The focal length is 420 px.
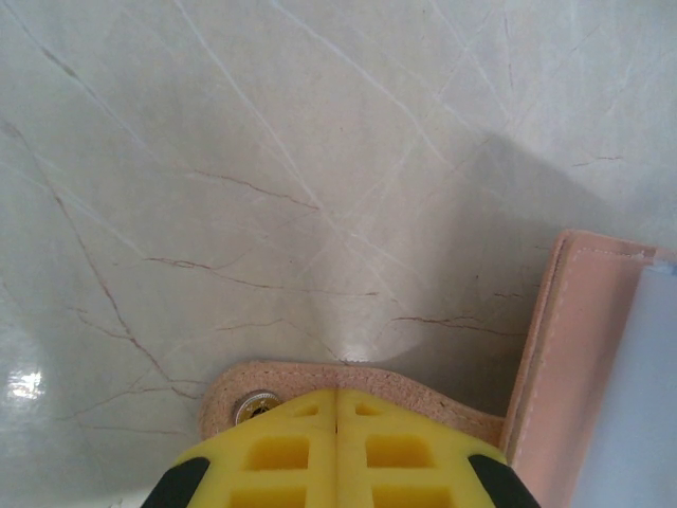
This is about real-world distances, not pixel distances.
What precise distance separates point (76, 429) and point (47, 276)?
0.030 m

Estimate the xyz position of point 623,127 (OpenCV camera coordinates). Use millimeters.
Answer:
(74, -32, 104)

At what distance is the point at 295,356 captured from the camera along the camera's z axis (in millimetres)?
89

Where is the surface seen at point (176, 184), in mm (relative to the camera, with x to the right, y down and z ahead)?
(-27, -12, 72)

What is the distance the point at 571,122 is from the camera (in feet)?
0.322

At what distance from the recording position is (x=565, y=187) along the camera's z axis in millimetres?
103

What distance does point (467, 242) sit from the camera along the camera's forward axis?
0.317ft

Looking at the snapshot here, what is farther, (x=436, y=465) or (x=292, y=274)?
(x=292, y=274)

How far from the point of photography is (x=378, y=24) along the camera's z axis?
0.077 metres

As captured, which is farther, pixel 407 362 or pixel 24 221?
pixel 407 362

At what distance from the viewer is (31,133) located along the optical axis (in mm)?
63

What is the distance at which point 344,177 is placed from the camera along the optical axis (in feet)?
0.270

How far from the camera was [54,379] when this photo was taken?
0.073 m

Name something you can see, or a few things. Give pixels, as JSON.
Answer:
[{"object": "card holder", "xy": [577, 359]}]

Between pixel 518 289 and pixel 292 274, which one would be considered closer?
pixel 292 274

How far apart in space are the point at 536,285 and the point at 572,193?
2.5 cm

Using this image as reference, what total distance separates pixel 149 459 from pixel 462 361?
75 mm

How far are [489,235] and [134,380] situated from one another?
0.082m
